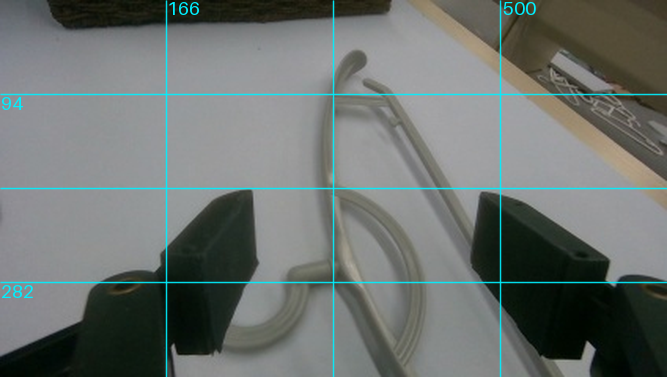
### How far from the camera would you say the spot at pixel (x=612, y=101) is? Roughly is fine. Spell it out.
one hundred ninety-six centimetres

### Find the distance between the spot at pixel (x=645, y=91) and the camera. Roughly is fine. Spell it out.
one hundred twenty-five centimetres

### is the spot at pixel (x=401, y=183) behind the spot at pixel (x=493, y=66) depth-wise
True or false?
false

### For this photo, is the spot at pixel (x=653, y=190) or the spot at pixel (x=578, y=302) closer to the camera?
the spot at pixel (x=578, y=302)

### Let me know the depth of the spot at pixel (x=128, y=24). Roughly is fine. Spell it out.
thirty-three centimetres

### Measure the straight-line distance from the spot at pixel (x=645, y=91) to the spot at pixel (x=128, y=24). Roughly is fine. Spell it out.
one hundred sixty-five centimetres

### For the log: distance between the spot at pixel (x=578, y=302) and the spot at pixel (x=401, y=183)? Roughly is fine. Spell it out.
twenty centimetres

